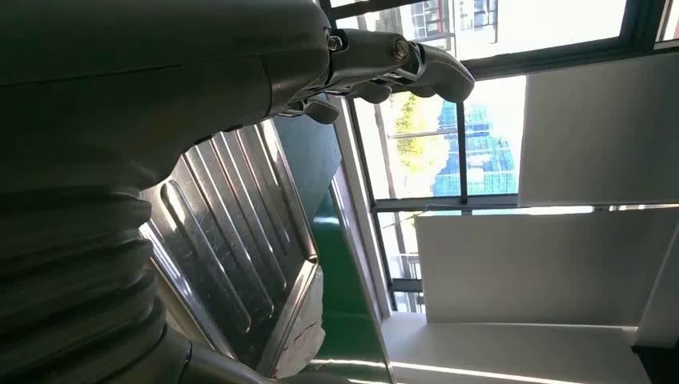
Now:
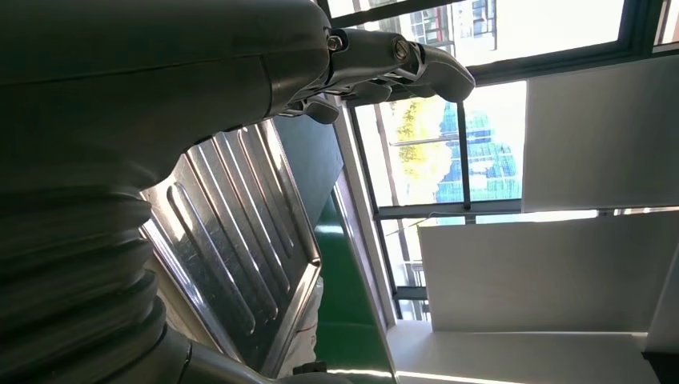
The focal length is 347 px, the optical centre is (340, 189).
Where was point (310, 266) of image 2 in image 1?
[307, 263]
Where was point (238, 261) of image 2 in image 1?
[234, 259]
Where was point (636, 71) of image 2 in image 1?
[636, 68]
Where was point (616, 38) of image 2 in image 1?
[617, 34]
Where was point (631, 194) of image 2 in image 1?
[628, 191]
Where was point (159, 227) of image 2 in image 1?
[152, 226]
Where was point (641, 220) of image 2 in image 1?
[636, 216]
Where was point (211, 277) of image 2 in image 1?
[206, 276]
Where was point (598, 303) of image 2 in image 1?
[590, 298]
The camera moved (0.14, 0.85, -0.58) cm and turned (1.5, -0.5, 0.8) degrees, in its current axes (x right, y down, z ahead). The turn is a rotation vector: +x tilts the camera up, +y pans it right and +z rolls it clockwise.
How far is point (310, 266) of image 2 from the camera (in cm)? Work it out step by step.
In image 1: (307, 263)
Lens distortion: small
Corrected for the turn = (307, 263) rotated by (-1.5, 0.5, -0.8) degrees = (311, 273)
Shift in y = 273 - 266 = 7 px, too small to triangulate
Depth ≈ 53.7 cm
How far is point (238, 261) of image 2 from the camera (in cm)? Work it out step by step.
In image 1: (234, 259)
Lens distortion: small
Corrected for the turn = (234, 259) rotated by (-1.5, 0.5, -0.8) degrees = (238, 270)
Shift in y = 270 - 261 = 9 px, too small to triangulate
Depth ≈ 37.2 cm
